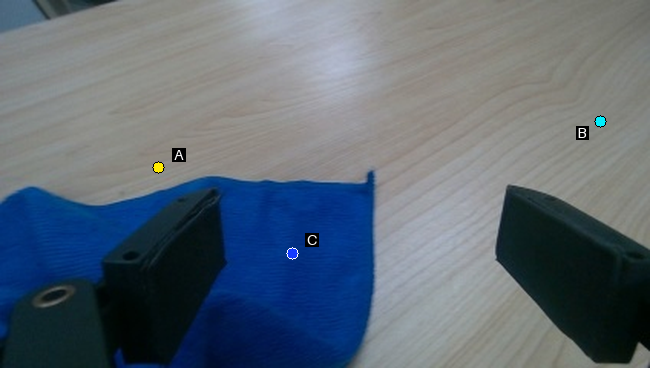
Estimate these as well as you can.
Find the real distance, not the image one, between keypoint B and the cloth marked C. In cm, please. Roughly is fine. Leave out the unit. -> 23
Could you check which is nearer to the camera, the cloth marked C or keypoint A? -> cloth marked C
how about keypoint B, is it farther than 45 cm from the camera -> no
